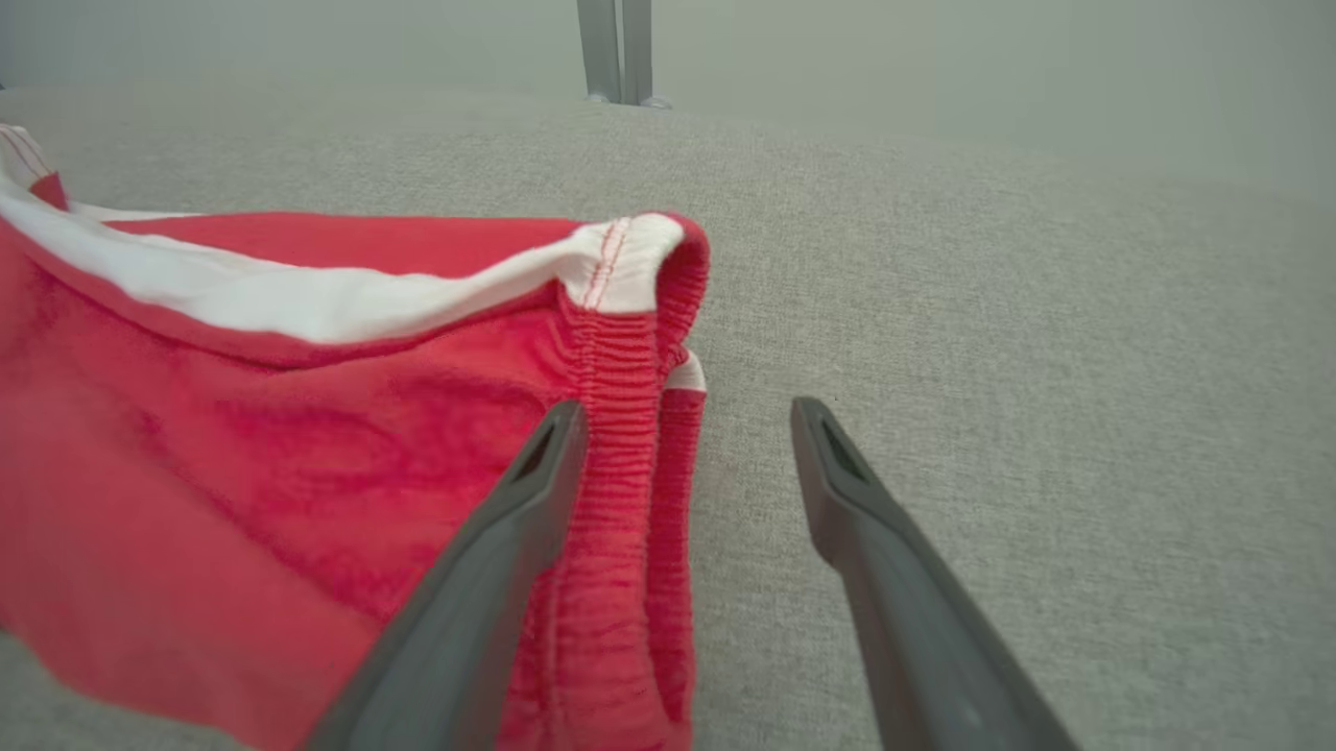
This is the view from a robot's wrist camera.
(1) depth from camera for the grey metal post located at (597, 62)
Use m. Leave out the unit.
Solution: 0.567
